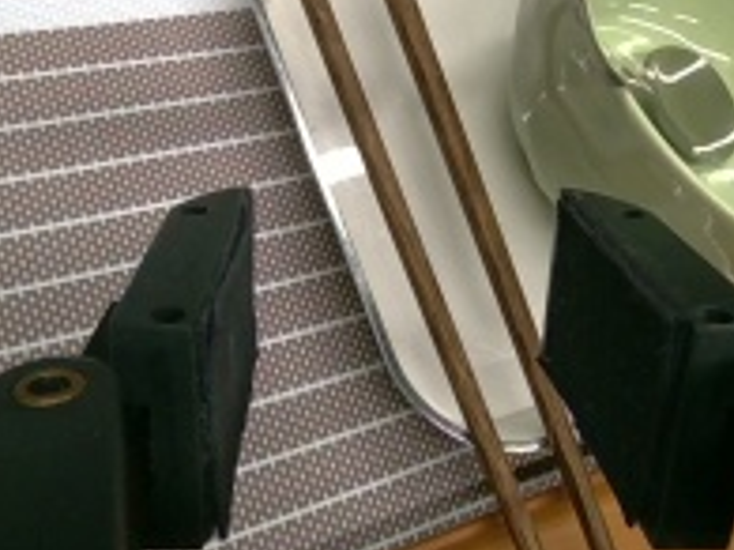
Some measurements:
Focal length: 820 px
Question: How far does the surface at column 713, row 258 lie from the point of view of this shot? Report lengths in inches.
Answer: Approximately 6.8 in

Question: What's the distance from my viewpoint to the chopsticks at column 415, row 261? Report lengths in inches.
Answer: Approximately 7.2 in

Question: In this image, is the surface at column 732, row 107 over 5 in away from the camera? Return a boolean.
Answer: True

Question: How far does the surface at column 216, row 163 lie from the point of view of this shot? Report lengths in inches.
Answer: Approximately 7.8 in

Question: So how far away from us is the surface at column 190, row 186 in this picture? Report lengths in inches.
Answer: Approximately 7.7 in

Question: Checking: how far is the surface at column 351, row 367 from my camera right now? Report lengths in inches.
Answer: Approximately 7.6 in

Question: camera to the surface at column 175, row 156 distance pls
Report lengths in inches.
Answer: Approximately 7.7 in

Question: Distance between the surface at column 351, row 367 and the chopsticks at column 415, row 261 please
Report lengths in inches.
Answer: Approximately 1.2 in

